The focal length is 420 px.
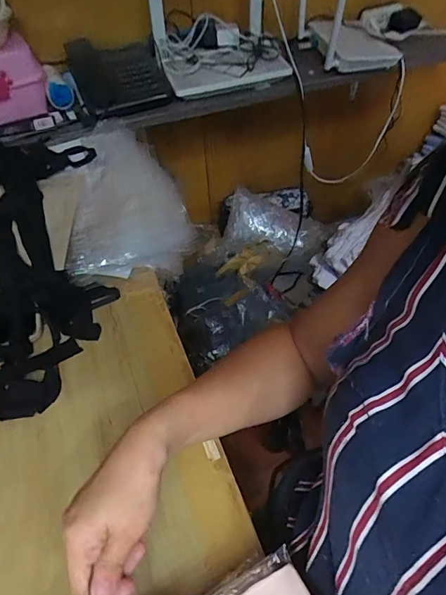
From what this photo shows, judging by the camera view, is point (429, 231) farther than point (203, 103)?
No

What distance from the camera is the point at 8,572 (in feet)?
1.172

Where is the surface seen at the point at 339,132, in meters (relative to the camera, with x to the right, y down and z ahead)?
(0.297, -0.419, 1.090)

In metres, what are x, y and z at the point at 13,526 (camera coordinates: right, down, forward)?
(-0.198, 0.217, 0.384)

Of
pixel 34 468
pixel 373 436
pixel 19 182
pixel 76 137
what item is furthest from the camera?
pixel 76 137

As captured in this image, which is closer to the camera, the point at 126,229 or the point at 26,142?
the point at 126,229

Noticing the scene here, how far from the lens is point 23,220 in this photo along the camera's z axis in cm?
55.8

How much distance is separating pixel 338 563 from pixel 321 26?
0.997m

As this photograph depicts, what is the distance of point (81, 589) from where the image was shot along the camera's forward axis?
25.2 centimetres

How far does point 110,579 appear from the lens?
25.4 centimetres

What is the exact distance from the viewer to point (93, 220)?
22.19 inches

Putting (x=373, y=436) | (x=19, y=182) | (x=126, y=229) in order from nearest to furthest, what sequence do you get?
(x=373, y=436) < (x=126, y=229) < (x=19, y=182)

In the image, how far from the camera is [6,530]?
1.250 feet

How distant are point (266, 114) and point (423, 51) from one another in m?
0.372

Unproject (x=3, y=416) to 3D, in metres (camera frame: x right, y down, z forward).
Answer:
(-0.244, 0.133, 0.458)

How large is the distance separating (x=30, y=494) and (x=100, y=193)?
0.390 meters

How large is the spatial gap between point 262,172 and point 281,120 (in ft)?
0.427

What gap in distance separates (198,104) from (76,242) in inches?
15.53

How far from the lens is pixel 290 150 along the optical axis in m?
1.126

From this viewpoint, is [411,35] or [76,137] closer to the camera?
[76,137]

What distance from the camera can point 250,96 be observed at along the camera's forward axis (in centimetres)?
81.0

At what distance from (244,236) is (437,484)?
85.6cm

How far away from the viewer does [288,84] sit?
82.5 cm
